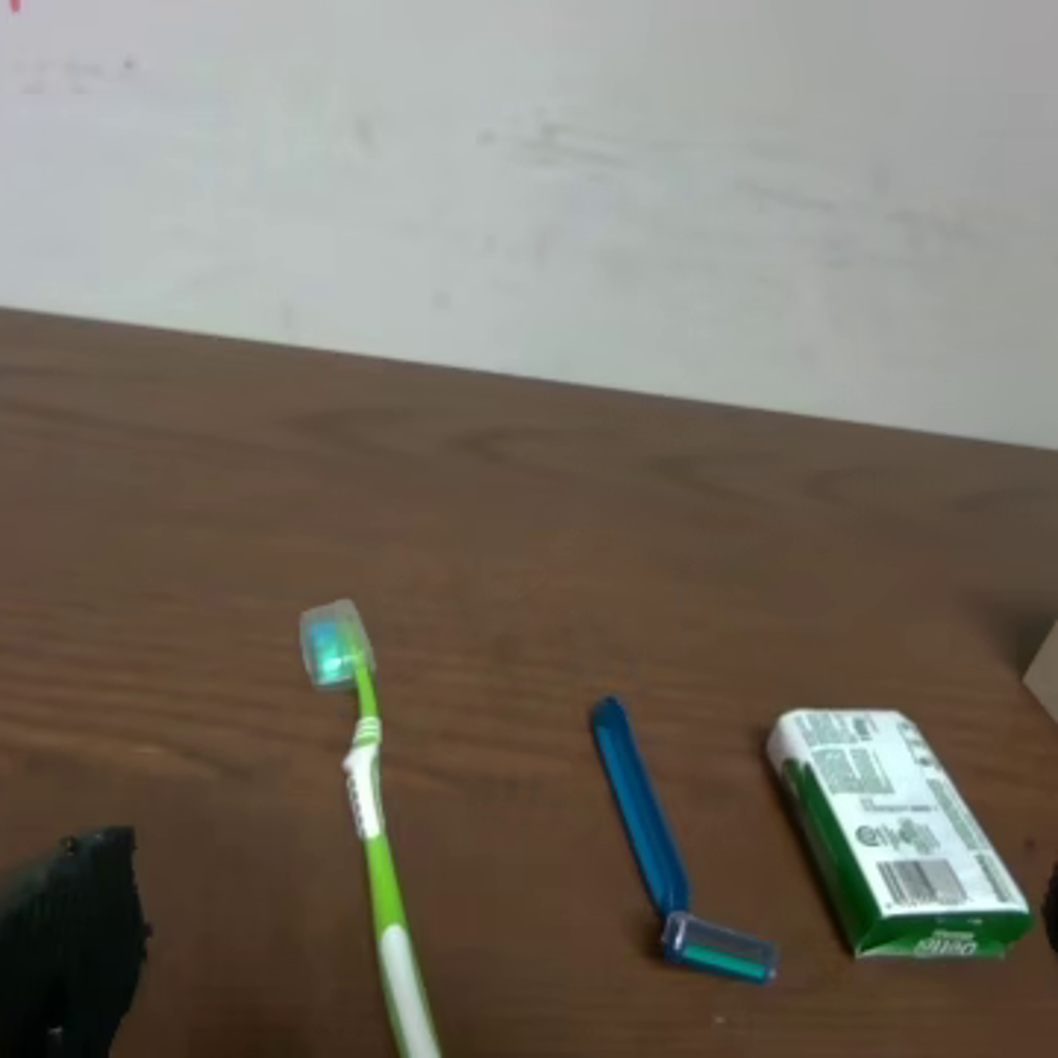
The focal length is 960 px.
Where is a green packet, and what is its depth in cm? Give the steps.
Position in the image: (912, 871)
Edges: (833, 713), (955, 957)
Span in pixels = √((955 - 833)² + (957 - 713)²) = 273 px
True span ≈ 8.6 cm
Depth = focal length · true span / span in pixels = 960 · 8.6 / 273 = 30.2 cm
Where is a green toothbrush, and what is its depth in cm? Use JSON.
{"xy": [339, 656], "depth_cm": 34.5}
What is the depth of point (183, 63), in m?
0.494
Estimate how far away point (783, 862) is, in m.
0.319
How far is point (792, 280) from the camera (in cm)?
60.2
